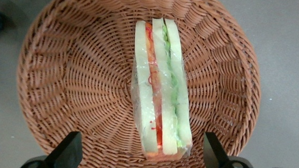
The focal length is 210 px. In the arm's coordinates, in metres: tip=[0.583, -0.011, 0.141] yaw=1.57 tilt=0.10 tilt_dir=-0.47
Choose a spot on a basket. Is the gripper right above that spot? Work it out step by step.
Basket: at (67, 76)
Spot straight below the gripper: (147, 121)
Offset right in the picture ≈ -0.123 m
Offset up in the picture ≈ 0.008 m
Picture right, in the arm's axes = (cos(yaw), sin(yaw)) = (cos(1.57), sin(1.57)) = (0.001, 1.000)
Picture up, in the arm's axes = (-sin(yaw), cos(yaw)) = (-1.000, 0.001)
Move = offset right × picture right + offset up × picture up = -0.123 × (0.001, 1.000) + 0.008 × (-1.000, 0.001) = (-0.008, -0.123) m
New position = tip + move = (0.583, -0.011) + (-0.008, -0.123) = (0.575, -0.134) m
Length of the move = √((-0.008)² + (-0.123)²) = 0.123 m
Lined up (within 0.02 m)? 0.123 ≥ 0.02, so no
